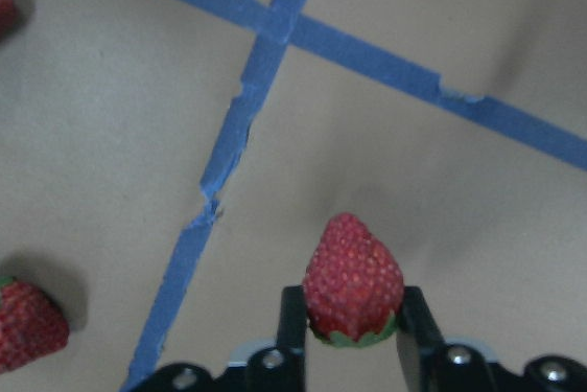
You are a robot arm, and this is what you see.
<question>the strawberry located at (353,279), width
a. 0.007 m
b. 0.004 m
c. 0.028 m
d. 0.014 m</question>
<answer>c</answer>
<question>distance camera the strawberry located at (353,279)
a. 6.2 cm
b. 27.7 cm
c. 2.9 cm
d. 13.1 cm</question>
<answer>d</answer>
